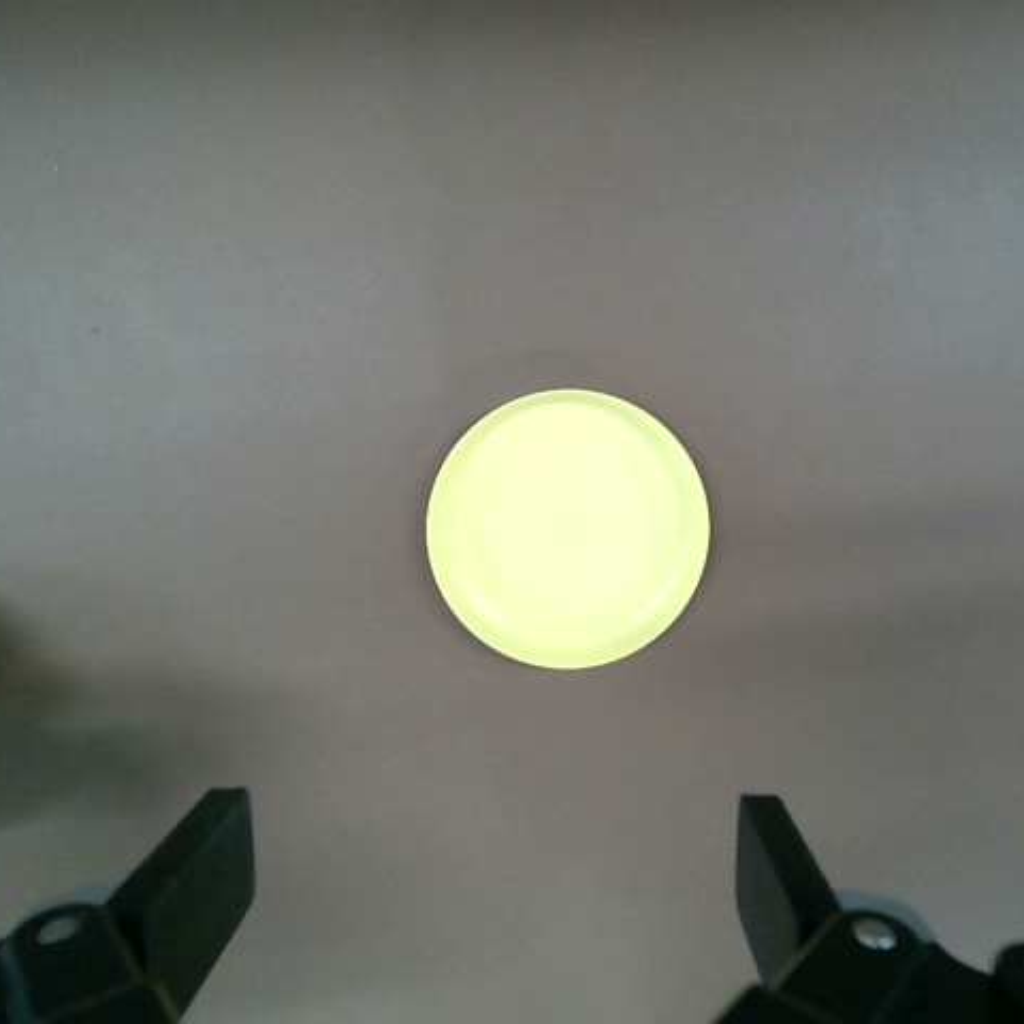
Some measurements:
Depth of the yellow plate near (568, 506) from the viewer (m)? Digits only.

0.547

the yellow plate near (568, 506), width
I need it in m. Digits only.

0.185

